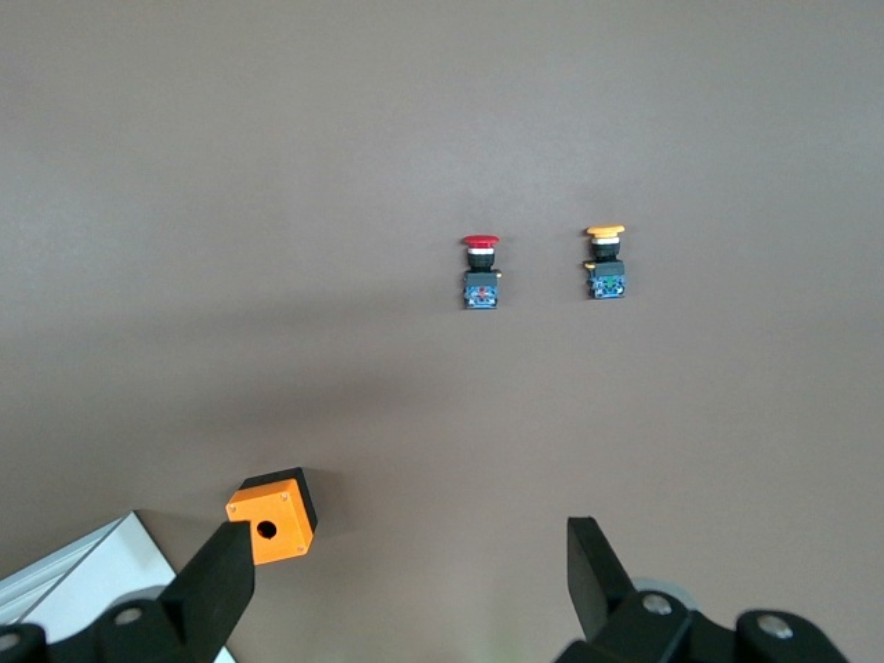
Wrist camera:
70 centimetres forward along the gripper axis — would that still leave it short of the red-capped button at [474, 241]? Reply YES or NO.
NO
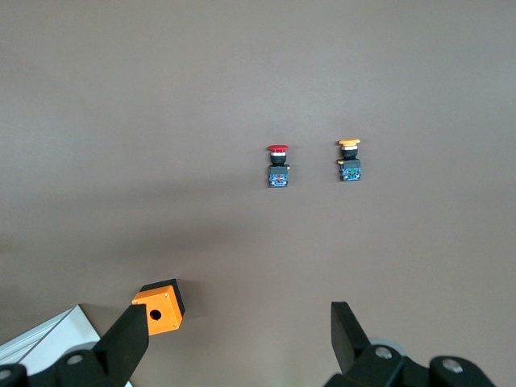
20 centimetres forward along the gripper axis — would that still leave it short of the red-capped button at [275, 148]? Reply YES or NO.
YES
